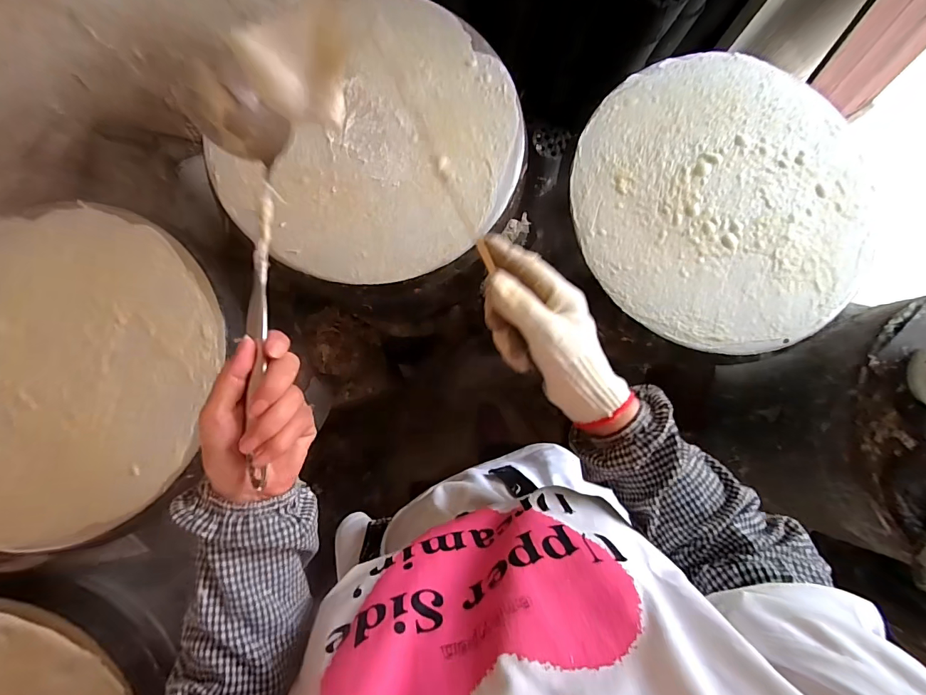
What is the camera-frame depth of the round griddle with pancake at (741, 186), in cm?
53.7
